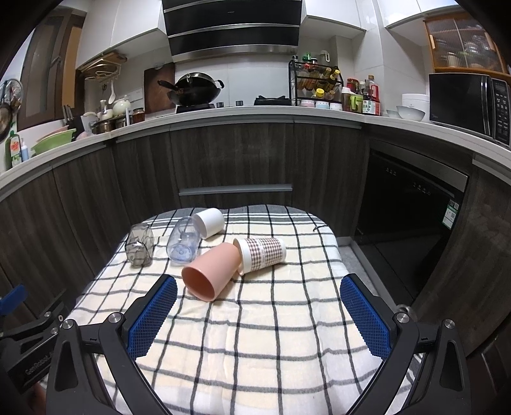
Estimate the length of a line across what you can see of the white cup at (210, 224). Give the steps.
Physical size: about 6.7 cm
Opposite edges: (204, 210), (215, 234)
Size in pixels = sqrt((215 - 204)^2 + (234 - 210)^2) = 26 px
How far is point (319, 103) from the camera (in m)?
1.016
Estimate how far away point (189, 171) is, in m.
0.915
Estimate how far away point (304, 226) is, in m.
0.530
